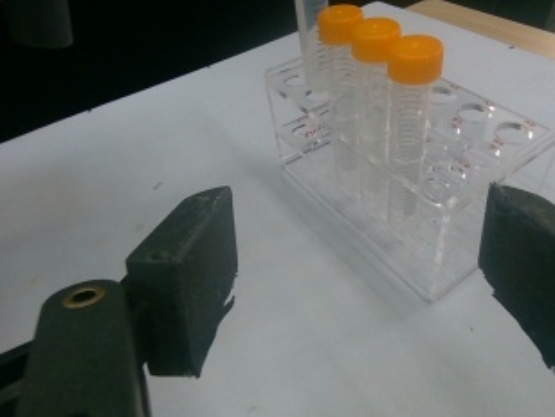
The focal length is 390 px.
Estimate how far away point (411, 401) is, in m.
0.176
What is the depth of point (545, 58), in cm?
37.6
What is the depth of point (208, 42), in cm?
55.2
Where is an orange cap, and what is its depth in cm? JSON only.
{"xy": [415, 53], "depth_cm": 14.4}
